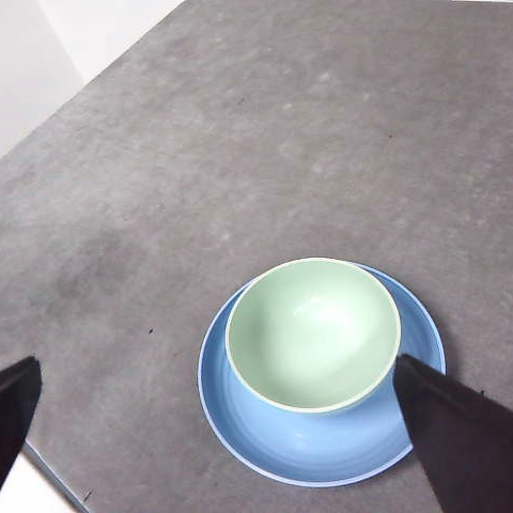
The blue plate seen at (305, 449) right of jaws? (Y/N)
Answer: Y.
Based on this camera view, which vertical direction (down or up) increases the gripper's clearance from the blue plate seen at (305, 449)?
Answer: Up.
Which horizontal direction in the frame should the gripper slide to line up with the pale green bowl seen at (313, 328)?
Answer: Right.
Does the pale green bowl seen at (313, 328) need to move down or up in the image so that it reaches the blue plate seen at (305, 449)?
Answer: Down.
